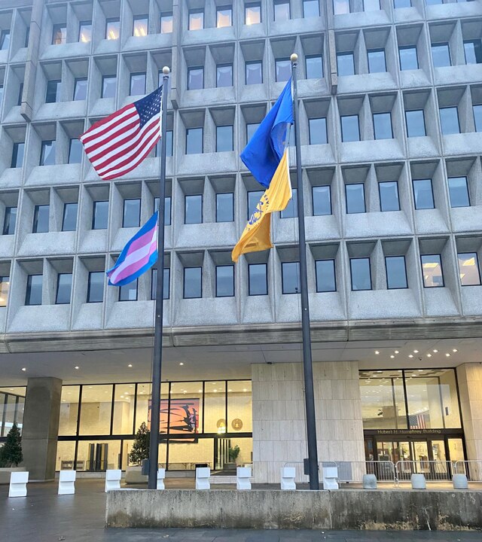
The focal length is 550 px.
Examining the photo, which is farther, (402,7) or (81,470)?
(81,470)

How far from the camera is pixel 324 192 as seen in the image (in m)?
25.3

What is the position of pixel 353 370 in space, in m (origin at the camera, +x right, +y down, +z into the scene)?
(5.65, 5.01, 27.42)

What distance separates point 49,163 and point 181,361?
11.9 meters

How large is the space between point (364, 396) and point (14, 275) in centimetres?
1901

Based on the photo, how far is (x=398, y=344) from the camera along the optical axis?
78.0 ft

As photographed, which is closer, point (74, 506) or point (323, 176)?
point (74, 506)

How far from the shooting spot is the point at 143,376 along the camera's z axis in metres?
32.3

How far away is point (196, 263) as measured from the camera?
25.1 meters

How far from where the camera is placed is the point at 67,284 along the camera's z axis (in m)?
25.3

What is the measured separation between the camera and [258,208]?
15.0 metres

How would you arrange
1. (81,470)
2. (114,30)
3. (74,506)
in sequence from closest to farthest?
(74,506), (114,30), (81,470)

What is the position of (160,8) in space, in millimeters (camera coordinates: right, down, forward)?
(-4214, -13663, 28422)

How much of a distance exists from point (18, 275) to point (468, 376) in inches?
879

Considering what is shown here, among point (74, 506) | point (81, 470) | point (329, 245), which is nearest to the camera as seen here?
point (74, 506)

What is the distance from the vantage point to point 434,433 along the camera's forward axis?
2827 cm

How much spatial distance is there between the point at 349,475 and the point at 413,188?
1313 cm

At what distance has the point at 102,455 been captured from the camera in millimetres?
34188

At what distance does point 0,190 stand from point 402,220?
61.3 feet

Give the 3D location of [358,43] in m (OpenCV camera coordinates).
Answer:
(5.58, -10.85, 26.00)

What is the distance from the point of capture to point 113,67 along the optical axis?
27891mm

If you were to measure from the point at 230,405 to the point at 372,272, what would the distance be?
13532mm
